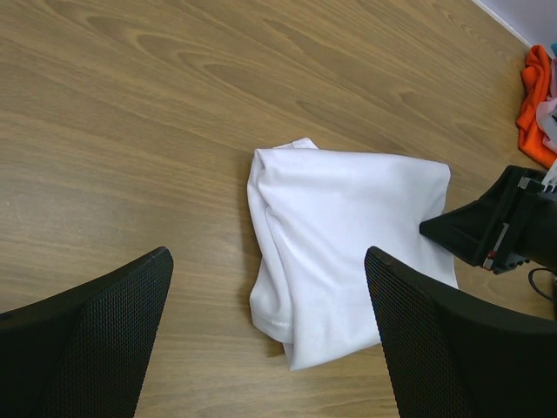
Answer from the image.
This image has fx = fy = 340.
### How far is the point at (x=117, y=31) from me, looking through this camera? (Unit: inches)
10.5

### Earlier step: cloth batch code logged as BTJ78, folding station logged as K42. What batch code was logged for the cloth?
BTJ78

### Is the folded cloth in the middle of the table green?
No, it's white.

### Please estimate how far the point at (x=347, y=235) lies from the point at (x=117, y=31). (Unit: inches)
10.1

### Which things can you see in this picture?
Wooden table, white folded cloth, orange and other fabric, black gripper fingers, another black gripper.

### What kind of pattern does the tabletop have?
Wood grain with wavy lines.

